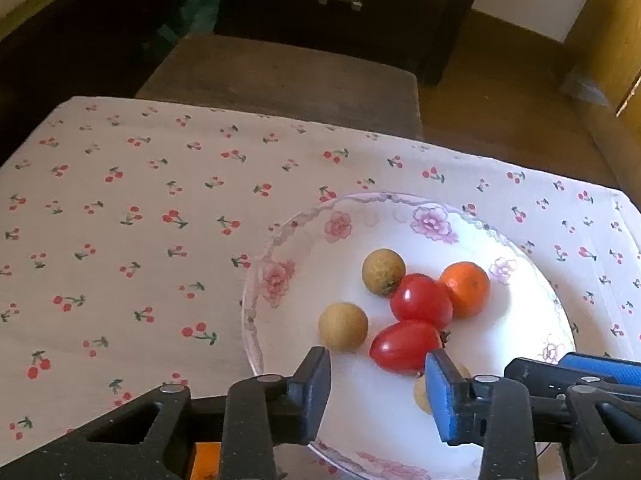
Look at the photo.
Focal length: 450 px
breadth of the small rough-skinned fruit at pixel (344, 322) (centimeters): 2.6
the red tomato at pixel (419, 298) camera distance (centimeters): 23.8
